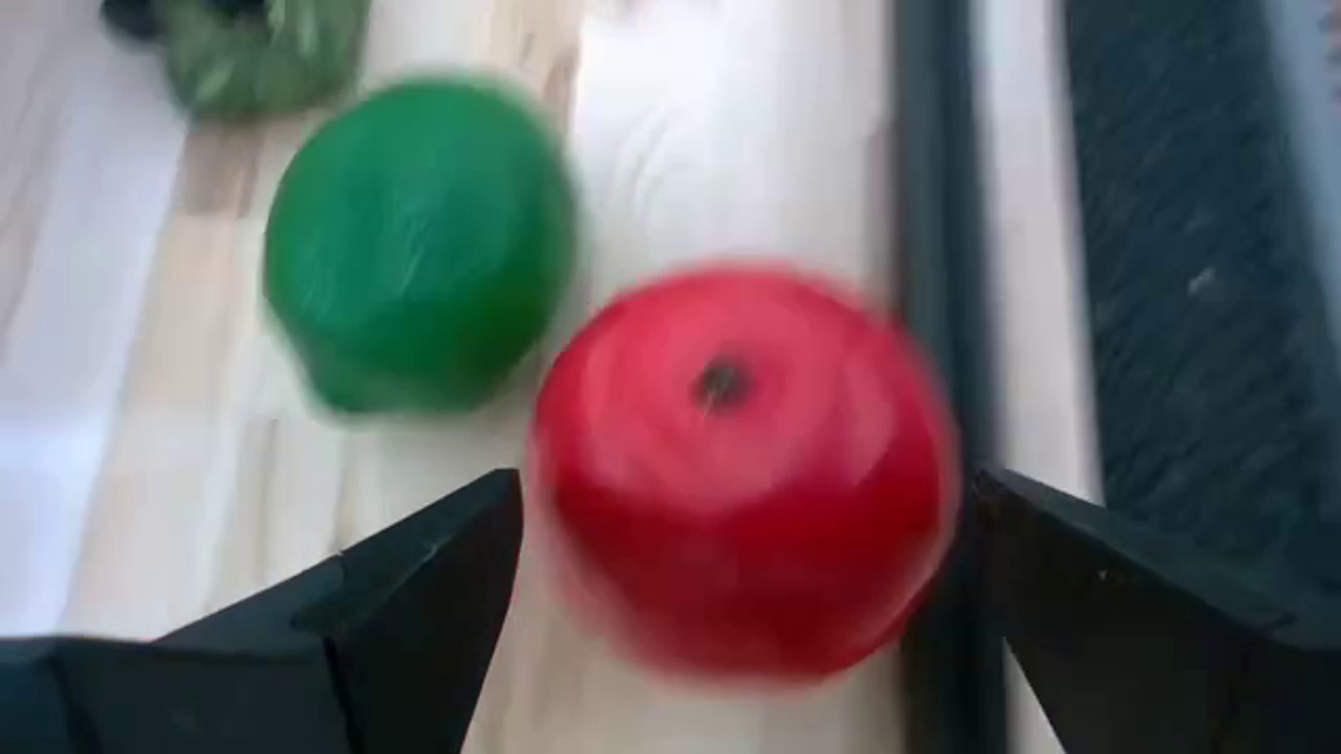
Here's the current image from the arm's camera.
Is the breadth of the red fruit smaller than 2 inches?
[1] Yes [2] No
2
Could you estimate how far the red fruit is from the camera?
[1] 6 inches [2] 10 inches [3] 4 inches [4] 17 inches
3
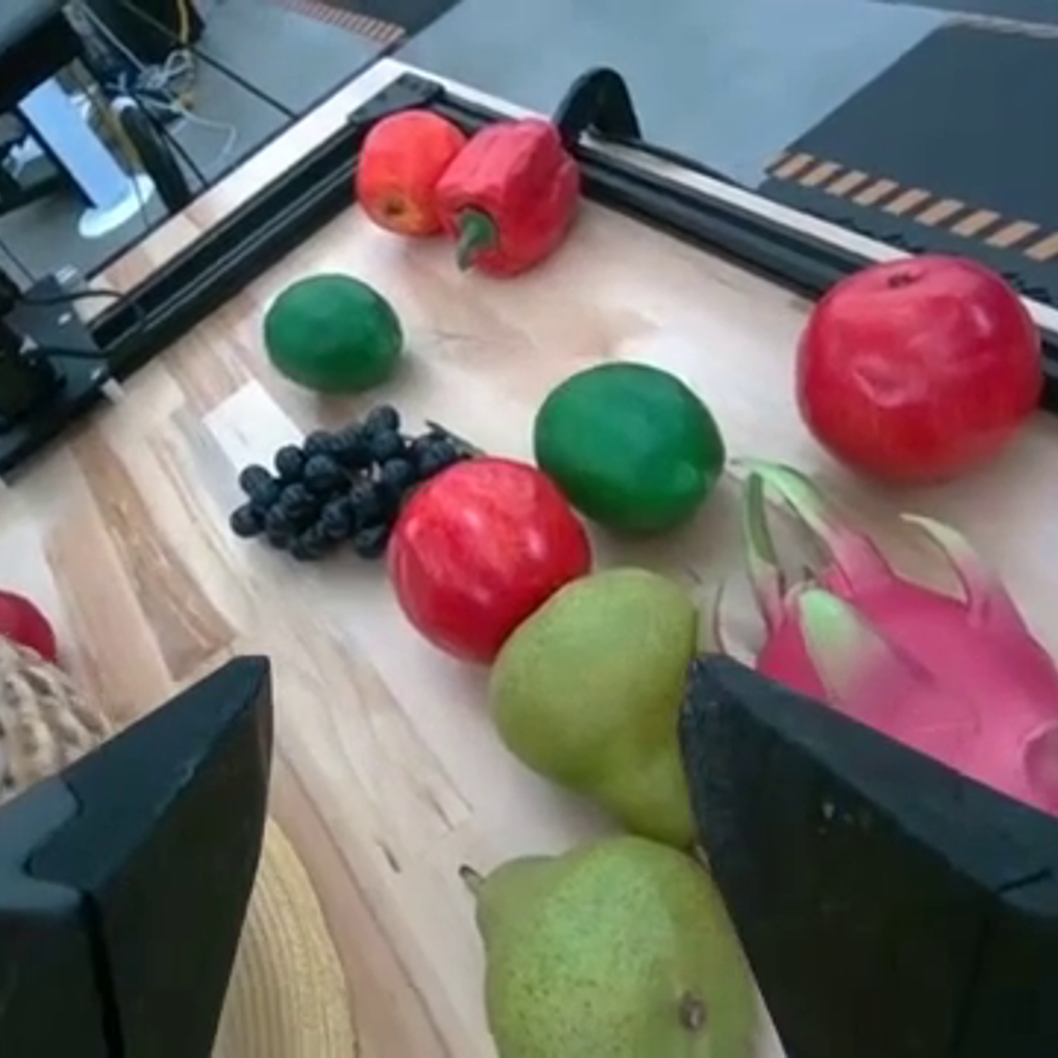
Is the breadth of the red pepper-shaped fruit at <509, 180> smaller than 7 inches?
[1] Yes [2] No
1
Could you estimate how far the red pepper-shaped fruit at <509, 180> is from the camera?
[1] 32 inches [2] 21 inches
2
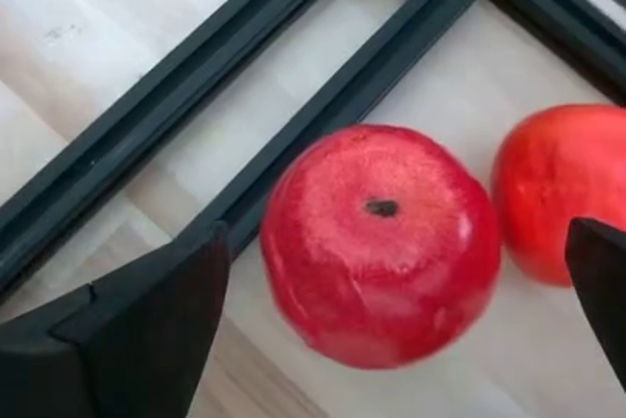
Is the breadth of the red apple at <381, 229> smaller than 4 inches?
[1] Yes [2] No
1
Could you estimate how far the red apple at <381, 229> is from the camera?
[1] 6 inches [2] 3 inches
1
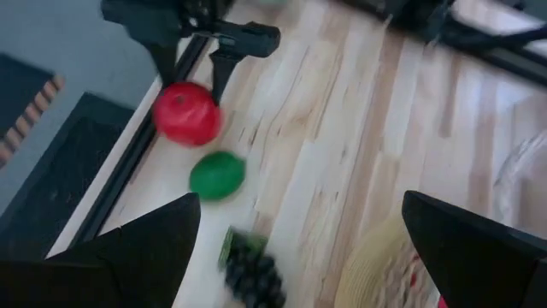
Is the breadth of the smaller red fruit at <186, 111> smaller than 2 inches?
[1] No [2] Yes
1
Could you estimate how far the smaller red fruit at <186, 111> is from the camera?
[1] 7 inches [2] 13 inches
2
